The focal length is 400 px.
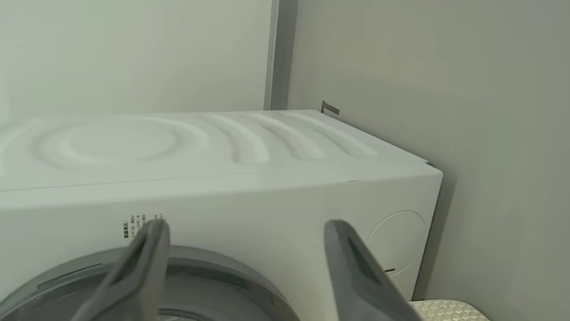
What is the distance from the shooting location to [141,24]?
0.847m

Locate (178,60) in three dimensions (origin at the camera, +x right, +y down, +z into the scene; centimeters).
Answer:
(-24.1, -22.6, 89.9)

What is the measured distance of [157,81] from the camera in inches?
35.41

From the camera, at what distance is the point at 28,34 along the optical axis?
0.777 meters

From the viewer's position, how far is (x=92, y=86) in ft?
2.806

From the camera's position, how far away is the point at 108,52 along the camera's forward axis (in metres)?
0.843

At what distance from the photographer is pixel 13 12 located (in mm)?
754

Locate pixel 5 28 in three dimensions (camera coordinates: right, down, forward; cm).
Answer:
(-56.5, -27.0, 75.7)

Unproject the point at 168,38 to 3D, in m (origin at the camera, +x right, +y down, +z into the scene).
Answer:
(-0.256, -0.268, 0.877)

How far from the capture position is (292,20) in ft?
3.266

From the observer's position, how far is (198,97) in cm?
94.6

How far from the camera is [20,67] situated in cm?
79.3
